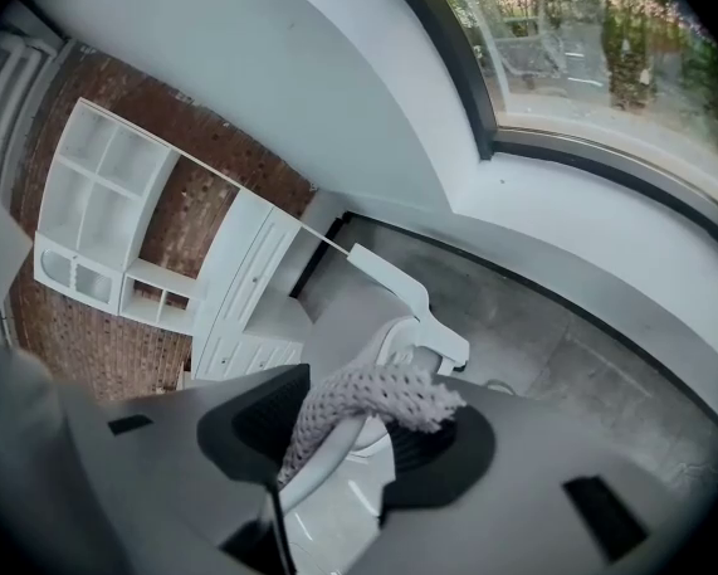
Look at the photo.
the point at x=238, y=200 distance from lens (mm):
964
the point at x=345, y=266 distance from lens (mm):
1401
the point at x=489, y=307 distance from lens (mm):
747
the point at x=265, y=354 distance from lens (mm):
965
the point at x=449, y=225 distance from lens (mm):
683
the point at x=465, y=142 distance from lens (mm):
442
